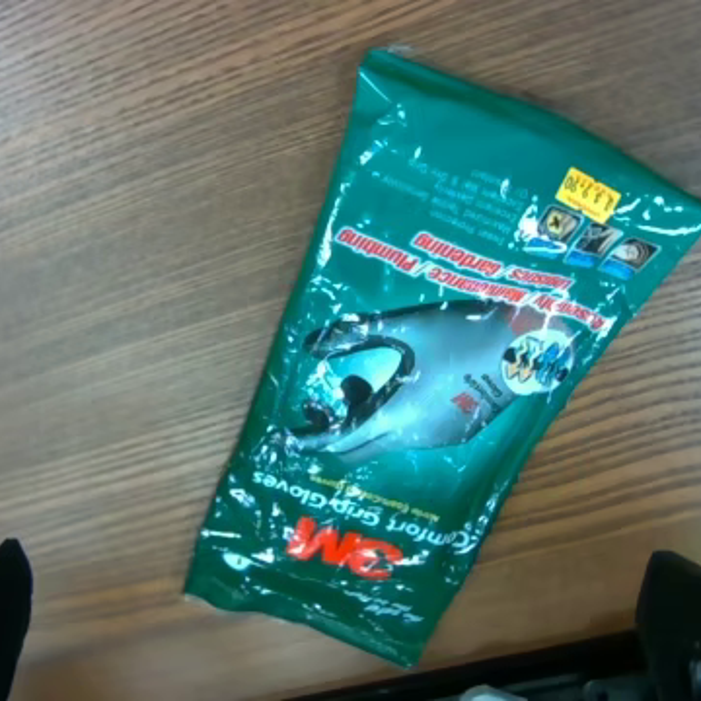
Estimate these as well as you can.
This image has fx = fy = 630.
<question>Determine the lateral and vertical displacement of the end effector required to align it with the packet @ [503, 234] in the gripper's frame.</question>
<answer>Shift 6.2 cm right and 1.2 cm up.</answer>
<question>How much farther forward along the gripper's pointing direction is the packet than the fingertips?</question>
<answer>16.1 cm more.</answer>
